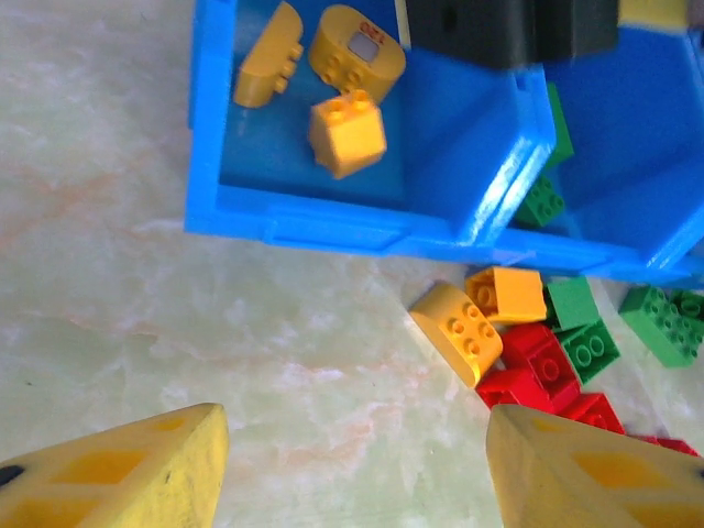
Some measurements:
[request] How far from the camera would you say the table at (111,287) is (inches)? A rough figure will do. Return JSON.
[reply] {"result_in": 9}
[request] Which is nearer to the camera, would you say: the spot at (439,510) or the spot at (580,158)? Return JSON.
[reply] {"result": "spot at (439,510)"}
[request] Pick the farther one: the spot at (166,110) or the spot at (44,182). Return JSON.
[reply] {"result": "spot at (166,110)"}
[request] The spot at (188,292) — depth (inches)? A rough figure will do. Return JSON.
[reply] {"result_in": 9}
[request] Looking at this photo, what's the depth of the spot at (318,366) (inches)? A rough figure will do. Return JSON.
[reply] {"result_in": 10}
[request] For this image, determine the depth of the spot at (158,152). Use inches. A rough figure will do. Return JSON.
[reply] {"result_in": 10}
